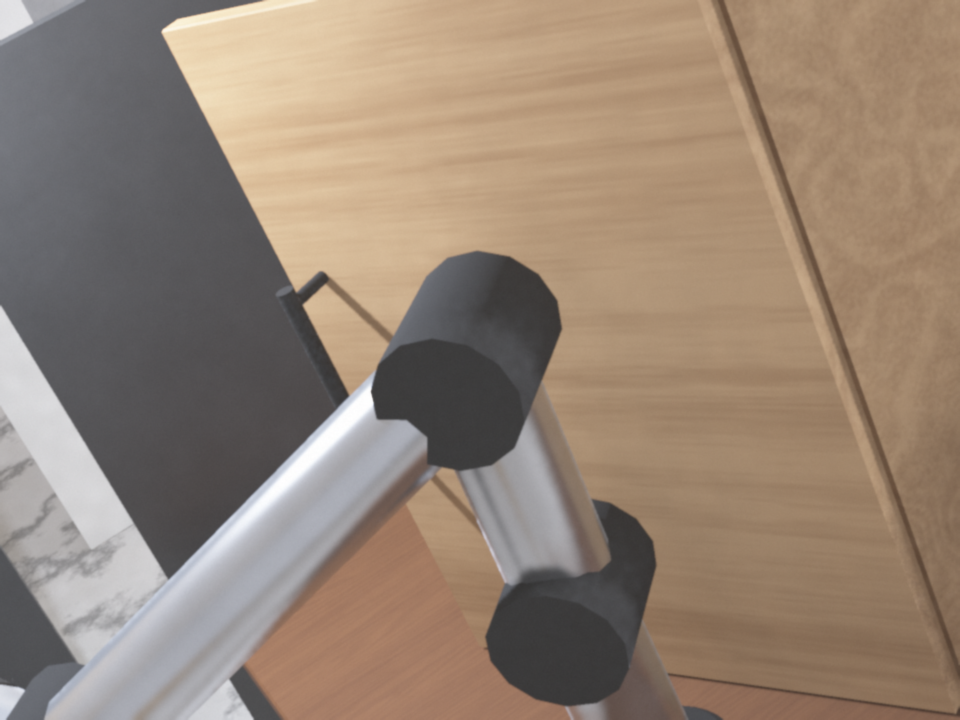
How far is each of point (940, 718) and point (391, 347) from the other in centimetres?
37.7

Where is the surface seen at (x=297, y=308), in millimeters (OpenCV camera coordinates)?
(-103, -29, 959)

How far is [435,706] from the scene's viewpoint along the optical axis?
1.097 meters

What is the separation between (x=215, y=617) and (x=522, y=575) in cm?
14.9

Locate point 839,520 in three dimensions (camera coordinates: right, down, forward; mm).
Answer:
(183, 82, 868)

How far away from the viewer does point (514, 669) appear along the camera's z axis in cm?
85.1

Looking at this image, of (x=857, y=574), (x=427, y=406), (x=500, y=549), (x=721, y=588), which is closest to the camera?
(x=427, y=406)

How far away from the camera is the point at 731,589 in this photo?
94.8 cm

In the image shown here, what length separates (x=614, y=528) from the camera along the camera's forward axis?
34.09 inches

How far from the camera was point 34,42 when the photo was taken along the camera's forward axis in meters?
1.204

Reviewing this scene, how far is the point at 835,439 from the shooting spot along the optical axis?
0.835 metres

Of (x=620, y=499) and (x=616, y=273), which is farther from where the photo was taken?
(x=620, y=499)

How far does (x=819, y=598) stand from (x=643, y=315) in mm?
188

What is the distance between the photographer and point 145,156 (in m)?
1.260

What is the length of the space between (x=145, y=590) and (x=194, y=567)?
1932mm

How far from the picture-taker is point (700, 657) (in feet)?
3.286

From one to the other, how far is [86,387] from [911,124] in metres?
0.713

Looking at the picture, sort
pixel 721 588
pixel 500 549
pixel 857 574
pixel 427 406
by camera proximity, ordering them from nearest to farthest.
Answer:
1. pixel 427 406
2. pixel 500 549
3. pixel 857 574
4. pixel 721 588

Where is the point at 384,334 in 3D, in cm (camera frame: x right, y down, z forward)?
(-5.5, -1.5, 98.3)

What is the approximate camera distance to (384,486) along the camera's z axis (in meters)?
0.791

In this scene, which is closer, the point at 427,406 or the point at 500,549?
the point at 427,406

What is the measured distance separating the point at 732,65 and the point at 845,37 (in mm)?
60

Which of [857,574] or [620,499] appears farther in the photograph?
[620,499]
